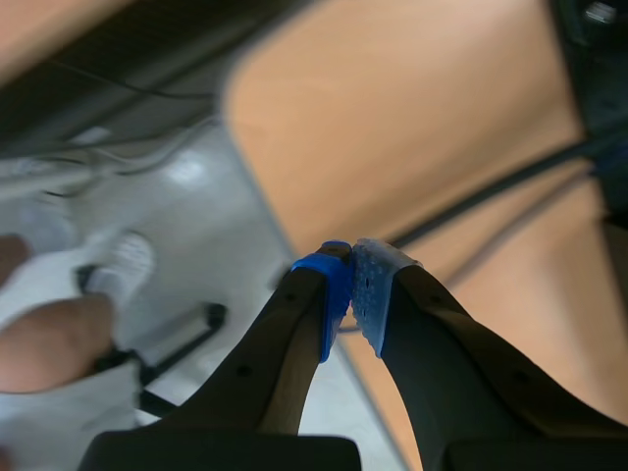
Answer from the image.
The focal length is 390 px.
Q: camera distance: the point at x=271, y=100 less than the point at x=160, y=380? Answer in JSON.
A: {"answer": true}
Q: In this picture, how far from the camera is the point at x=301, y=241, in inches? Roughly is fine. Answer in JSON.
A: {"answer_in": 13}
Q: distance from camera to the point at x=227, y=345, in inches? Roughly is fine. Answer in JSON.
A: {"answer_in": 49}
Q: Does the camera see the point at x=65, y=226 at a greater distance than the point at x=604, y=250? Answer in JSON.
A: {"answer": true}
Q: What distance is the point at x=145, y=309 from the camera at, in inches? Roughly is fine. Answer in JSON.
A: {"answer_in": 47}
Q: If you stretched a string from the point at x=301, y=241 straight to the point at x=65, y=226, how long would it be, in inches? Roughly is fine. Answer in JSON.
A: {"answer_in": 41}
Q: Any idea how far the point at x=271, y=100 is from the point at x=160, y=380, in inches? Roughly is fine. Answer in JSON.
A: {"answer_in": 49}
